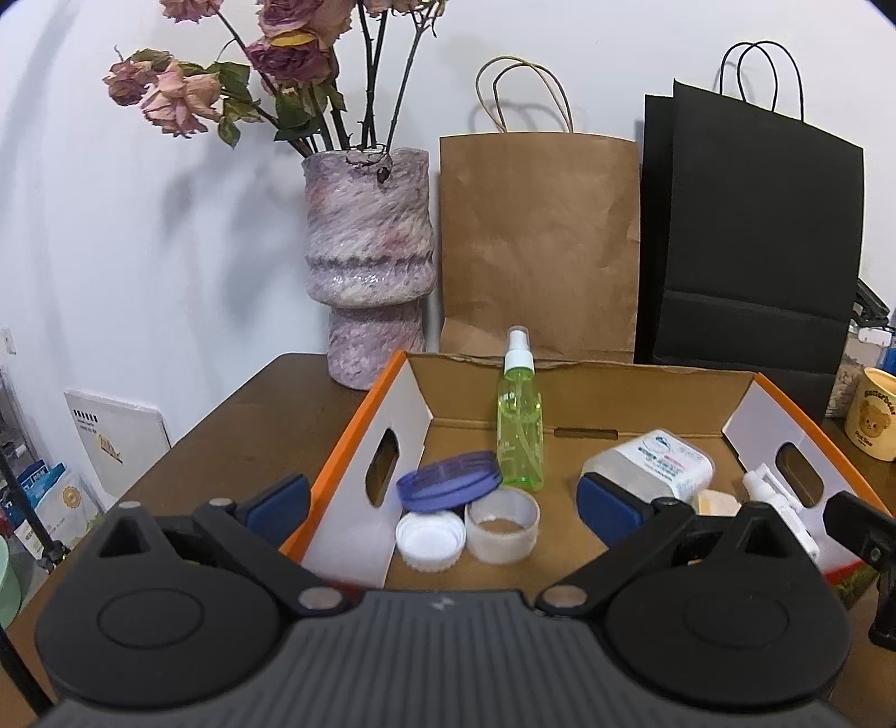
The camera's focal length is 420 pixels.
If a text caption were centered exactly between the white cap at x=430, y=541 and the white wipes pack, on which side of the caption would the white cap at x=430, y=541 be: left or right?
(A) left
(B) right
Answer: A
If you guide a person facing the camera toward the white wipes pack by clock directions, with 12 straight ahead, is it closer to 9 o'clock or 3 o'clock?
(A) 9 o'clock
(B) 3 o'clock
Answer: A
